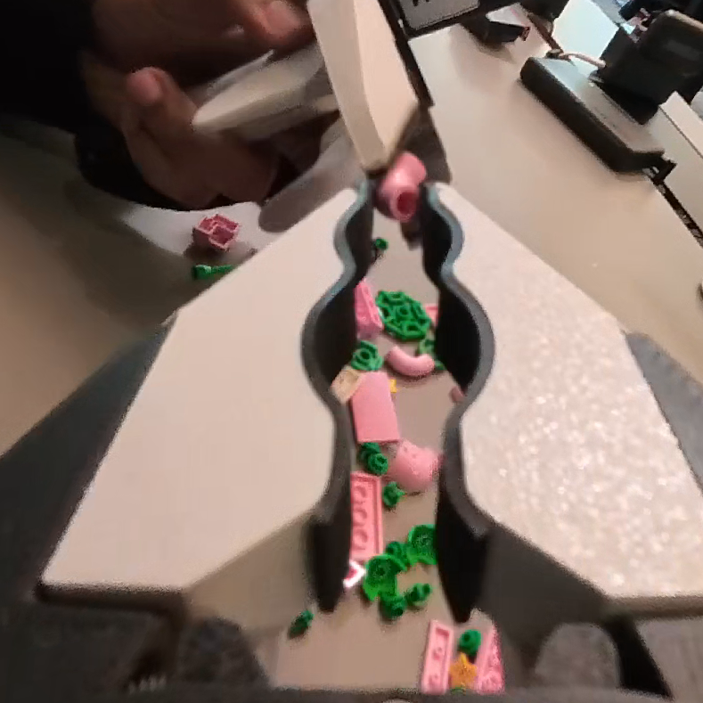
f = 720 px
1. Say which is nearer to the lens: the spot at pixel column 83, row 262 or the spot at pixel column 553, row 514.
spot at pixel column 553, row 514
2. What depth would a depth sensor at the camera report for the spot at pixel column 201, row 658 in cm? Number only.
6.3
3. Estimate the distance from the camera to the spot at pixel column 406, row 402. (Unit: cm) Number only.
29.7
4. depth from camera for the spot at pixel column 256, row 580
(Unit: cm) Number only.
7.1
5. What's the as-the-crow-flies distance from the spot at pixel column 406, row 402 to the spot at pixel column 256, row 580 in cm? Number only.
22.8
